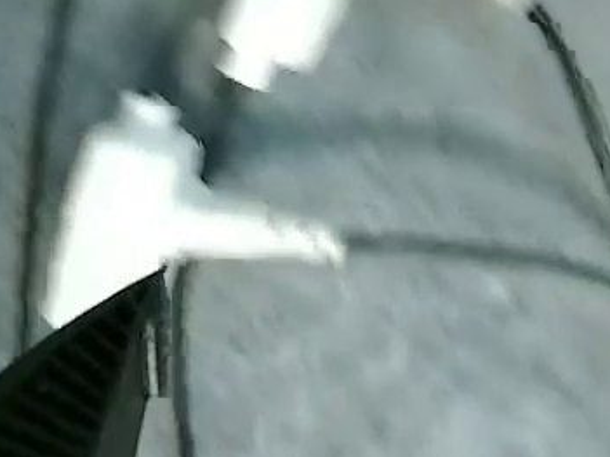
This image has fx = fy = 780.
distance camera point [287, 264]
roughly 26.4 centimeters

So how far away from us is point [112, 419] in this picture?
roughly 10.4 centimeters

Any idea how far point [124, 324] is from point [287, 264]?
roughly 14.4 centimeters

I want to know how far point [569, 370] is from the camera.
roughly 26.3 centimeters

